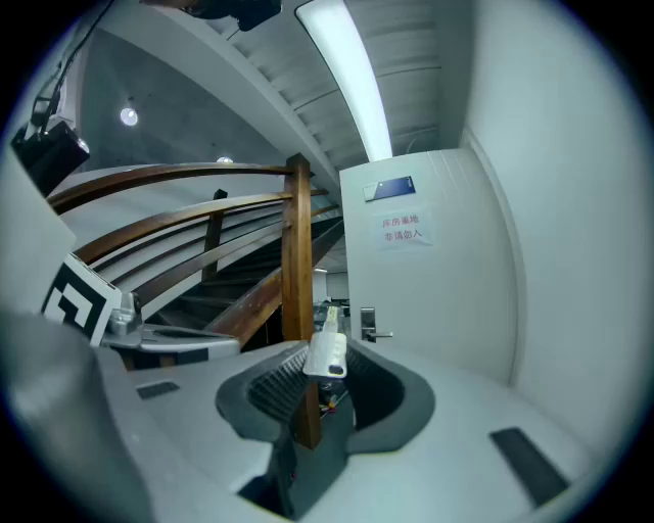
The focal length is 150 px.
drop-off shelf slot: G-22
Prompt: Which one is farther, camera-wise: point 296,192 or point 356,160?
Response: point 356,160

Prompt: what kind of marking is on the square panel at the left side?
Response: it has a blocky black and white pattern, like a fiducial marker.

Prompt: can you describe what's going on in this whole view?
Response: it's a wide fisheye view of an indoor space, with a dark gripper holding or lined up with a small white object in the foreground. behind it there's a staircase with curved wooden railings on the left and a pale door on the right. a long bright light runs along the ceiling.

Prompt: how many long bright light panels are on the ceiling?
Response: there's one long light panel.

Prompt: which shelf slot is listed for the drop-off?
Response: slot G-22

